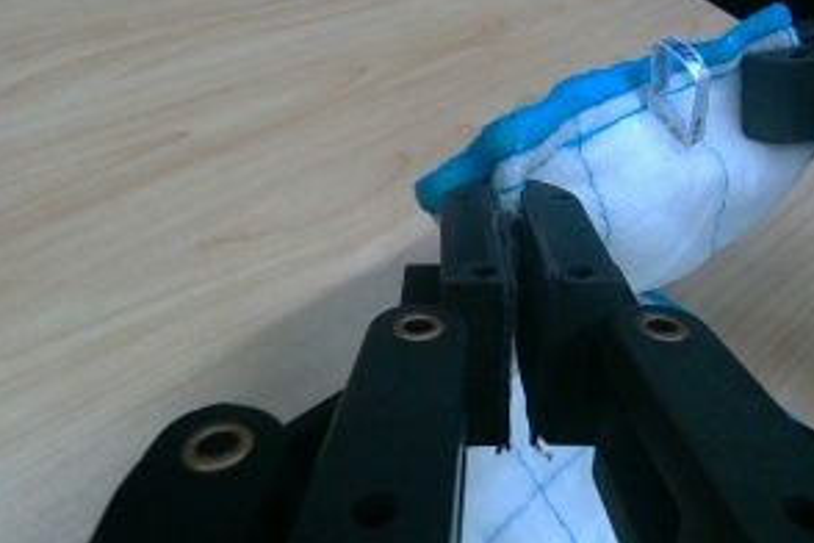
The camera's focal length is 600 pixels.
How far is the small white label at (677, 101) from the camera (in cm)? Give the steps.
True span ~ 2.0 cm
Edges: (675, 136), (683, 42)
Apparent span = sqrt((683 - 675)**2 + (136 - 42)**2) = 94 px
Distance from the camera = focal length * true span / apparent span = 600 * 2.0 / 94 = 12.8 cm
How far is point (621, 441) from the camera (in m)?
0.07
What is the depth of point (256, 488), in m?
0.05
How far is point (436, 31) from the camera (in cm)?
35.1
